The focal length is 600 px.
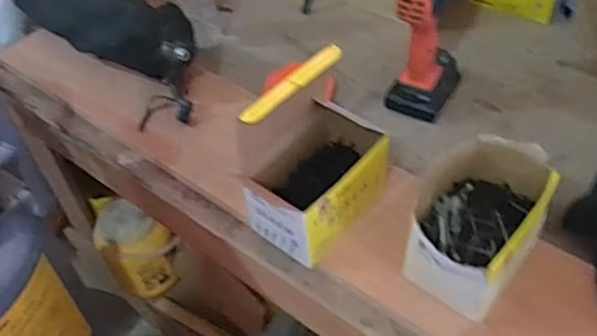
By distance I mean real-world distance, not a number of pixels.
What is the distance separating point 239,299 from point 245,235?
472 mm

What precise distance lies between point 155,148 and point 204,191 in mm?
106

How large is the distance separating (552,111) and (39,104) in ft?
2.413

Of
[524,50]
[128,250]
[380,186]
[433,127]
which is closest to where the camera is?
[380,186]

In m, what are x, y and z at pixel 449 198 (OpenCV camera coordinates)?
(0.162, 0.033, 0.641)

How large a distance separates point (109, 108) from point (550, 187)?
57.9 cm

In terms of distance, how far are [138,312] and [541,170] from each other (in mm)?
1172

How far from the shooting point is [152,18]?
2.522 ft

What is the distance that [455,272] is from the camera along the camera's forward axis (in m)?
0.551

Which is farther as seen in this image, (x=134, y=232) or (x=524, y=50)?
(x=134, y=232)

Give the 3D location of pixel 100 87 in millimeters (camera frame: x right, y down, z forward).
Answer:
(-285, -116, 860)

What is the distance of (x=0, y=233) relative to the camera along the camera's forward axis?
85.8cm

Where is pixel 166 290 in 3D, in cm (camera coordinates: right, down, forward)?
(-28.7, 26.6, 130.0)

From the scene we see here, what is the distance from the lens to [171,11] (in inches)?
31.35

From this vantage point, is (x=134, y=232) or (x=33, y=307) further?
(x=134, y=232)

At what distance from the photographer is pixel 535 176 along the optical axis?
2.004 feet

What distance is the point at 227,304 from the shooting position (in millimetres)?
1191

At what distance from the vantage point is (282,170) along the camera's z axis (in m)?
0.683

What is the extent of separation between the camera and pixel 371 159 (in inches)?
25.12

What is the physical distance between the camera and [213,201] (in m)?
0.739

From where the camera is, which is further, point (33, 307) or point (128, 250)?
point (128, 250)

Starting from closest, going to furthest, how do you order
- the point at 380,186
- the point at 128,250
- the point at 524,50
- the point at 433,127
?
the point at 380,186 → the point at 433,127 → the point at 524,50 → the point at 128,250

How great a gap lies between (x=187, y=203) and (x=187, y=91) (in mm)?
172
